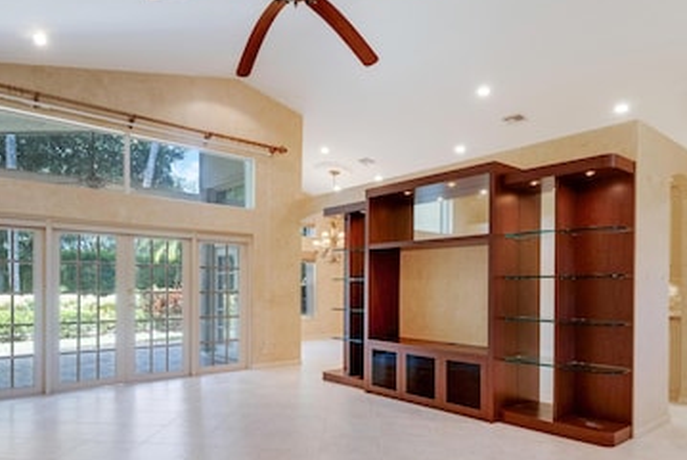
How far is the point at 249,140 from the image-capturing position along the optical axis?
7131 mm

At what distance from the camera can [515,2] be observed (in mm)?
4812

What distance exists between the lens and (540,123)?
23.3ft

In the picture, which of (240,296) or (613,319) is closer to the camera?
(613,319)

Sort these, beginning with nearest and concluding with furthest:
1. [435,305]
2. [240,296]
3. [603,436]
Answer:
[603,436] < [435,305] < [240,296]

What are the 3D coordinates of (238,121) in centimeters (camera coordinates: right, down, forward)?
(-157, -152, 707)

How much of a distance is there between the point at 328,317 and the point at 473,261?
285 inches

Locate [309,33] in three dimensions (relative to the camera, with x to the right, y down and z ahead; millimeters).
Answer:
(-432, -2126, 5634)

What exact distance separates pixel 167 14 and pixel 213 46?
979 mm

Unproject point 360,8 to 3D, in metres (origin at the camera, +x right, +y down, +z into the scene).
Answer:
(0.12, -2.11, 5.05)

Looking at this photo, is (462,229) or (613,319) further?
(462,229)

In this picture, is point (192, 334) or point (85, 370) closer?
point (85, 370)

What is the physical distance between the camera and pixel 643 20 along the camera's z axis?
4995 mm

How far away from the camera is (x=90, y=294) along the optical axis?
17.7 feet

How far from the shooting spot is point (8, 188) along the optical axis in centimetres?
488

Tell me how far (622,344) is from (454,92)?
143 inches

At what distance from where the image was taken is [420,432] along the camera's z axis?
405 cm

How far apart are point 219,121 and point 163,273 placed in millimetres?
2277

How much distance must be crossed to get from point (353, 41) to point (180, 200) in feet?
11.7

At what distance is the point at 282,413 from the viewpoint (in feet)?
14.8

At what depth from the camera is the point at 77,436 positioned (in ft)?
11.6

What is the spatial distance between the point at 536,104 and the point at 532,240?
232cm

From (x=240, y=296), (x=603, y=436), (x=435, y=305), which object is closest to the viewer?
(x=603, y=436)
